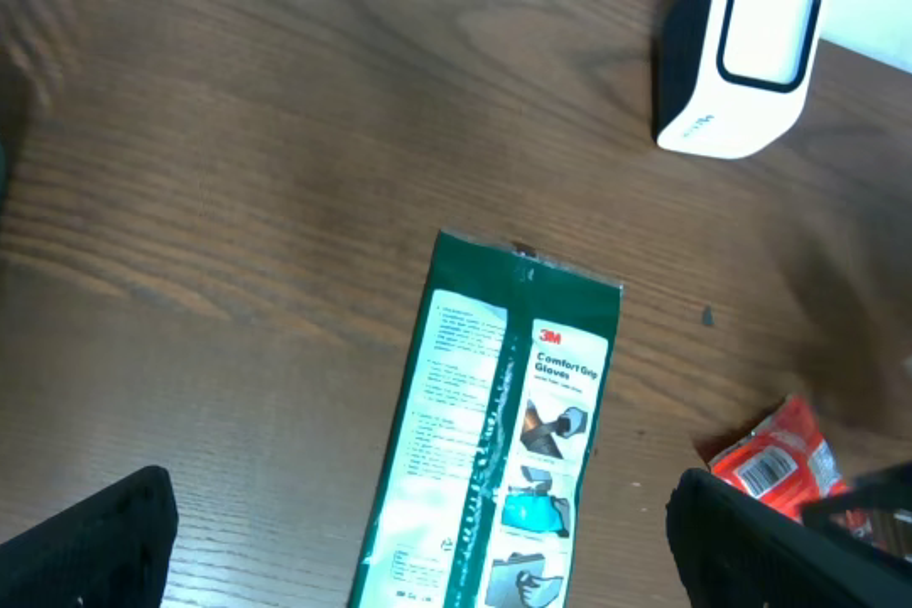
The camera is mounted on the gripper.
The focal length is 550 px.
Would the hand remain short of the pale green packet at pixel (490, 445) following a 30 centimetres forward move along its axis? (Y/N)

N

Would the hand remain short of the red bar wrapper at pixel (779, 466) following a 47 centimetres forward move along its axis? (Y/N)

N

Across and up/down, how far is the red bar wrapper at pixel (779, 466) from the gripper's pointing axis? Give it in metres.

Right by 0.251 metres and down by 0.195 metres

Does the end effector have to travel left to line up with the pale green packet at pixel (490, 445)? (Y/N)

N

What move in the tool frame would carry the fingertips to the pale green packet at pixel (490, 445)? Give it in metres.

Right by 0.047 metres, down by 0.164 metres and forward by 0.206 metres

